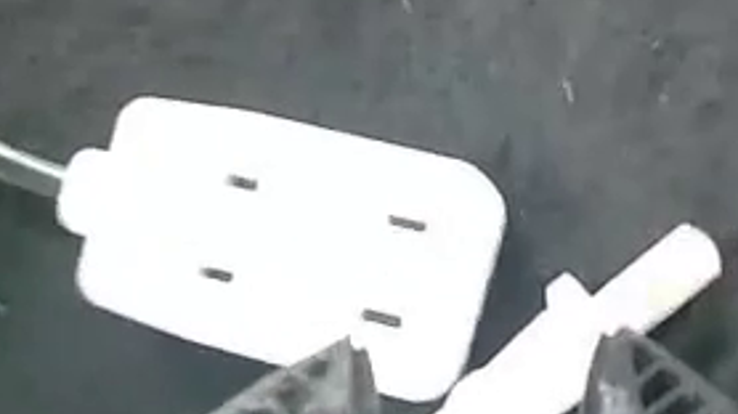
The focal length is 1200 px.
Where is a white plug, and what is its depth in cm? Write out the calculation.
Location: (250, 234)
Edge pixels: (66, 179), (483, 294)
Size in the image = √((483 - 66)² + (294 - 179)²) = 433 px
Actual size ≈ 5.6 cm
Depth = focal length × actual size / size in the image = 1200 × 5.6 / 433 = 15.5 cm
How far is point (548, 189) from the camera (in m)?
0.164
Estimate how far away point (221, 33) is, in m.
0.173
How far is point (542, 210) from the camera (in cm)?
16.4
